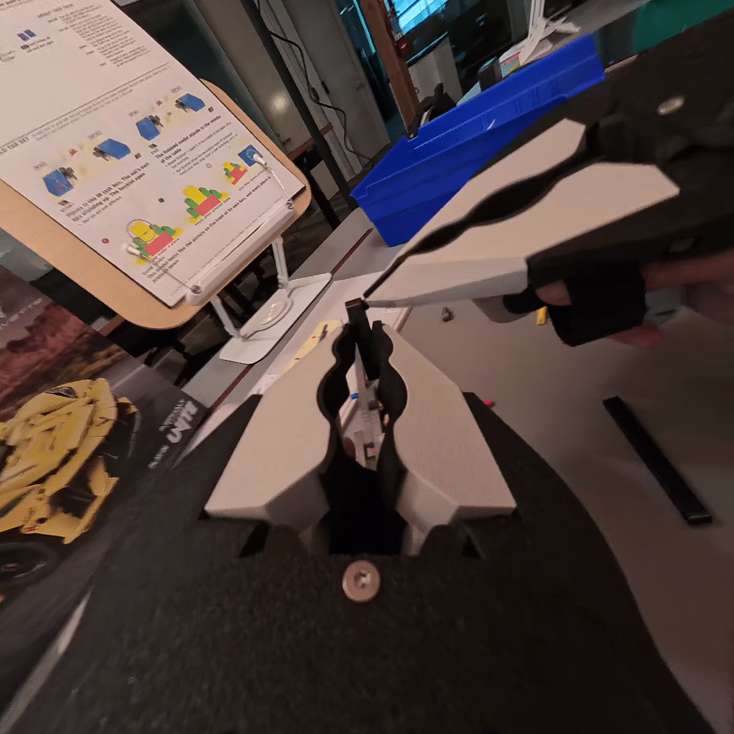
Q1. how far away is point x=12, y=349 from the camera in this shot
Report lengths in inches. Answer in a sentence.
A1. That's 11.9 inches.

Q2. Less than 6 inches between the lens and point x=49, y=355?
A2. no

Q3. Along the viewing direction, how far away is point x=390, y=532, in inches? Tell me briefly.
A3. Roughly 7.4 inches.

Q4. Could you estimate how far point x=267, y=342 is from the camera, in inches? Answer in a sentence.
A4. I'd estimate 19.9 inches.

